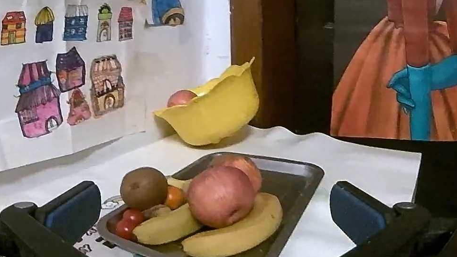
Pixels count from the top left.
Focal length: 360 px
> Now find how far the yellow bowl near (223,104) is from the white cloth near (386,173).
299 millimeters
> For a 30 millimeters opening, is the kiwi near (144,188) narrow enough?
No
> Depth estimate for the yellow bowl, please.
610 millimeters
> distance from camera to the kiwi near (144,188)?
388 millimeters
